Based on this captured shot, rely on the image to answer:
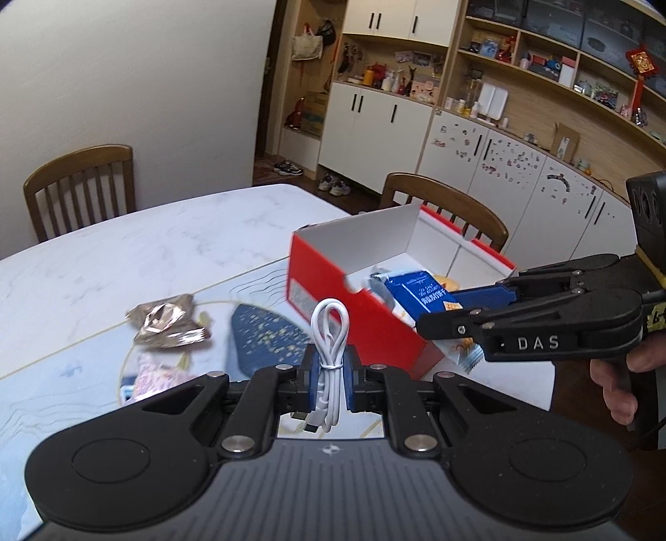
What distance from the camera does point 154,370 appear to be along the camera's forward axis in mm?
247

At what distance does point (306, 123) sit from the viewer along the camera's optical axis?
2720mm

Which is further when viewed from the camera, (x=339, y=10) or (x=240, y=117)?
(x=339, y=10)

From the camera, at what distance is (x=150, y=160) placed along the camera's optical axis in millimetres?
1031

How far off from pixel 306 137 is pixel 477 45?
69.60 inches

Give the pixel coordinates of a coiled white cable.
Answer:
[328,332]

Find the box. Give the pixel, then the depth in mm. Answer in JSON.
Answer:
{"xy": [334, 287], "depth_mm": 346}

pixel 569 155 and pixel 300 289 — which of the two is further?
pixel 569 155

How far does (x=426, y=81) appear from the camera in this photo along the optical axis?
1.978 meters

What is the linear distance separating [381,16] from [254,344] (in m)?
2.525

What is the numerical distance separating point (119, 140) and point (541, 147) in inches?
92.74

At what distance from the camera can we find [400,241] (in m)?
0.560

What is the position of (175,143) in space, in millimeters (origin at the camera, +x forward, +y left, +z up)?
(1070, 631, 544)

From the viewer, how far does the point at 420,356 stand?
0.917 feet

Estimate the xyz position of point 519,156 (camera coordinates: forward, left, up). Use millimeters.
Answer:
(1533, -1152, 734)

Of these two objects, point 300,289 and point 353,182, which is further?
point 353,182

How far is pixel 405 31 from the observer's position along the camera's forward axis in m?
1.682

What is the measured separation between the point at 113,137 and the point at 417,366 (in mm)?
1216

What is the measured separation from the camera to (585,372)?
1.418 m
